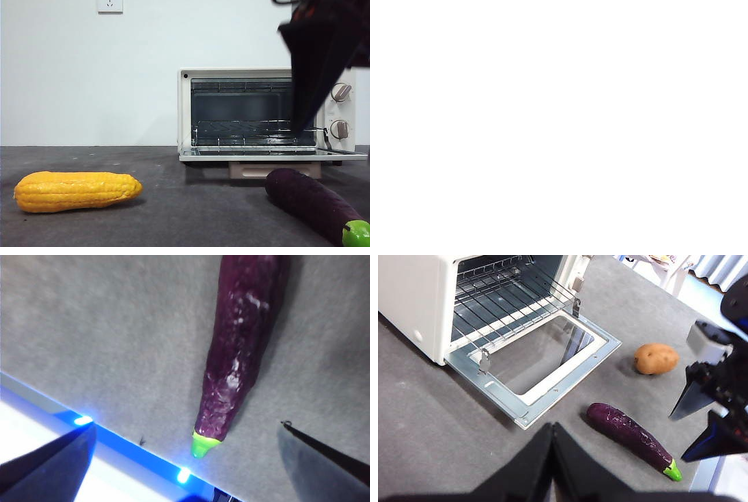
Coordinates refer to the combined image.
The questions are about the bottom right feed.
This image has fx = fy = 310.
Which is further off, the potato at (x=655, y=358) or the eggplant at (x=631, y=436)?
the potato

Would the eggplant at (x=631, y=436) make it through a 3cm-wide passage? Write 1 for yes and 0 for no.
0

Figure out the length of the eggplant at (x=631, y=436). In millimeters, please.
157mm

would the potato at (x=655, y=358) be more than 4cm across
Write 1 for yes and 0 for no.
1

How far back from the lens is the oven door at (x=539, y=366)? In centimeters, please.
55.5cm

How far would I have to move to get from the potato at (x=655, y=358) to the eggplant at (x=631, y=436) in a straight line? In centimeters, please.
19.1cm

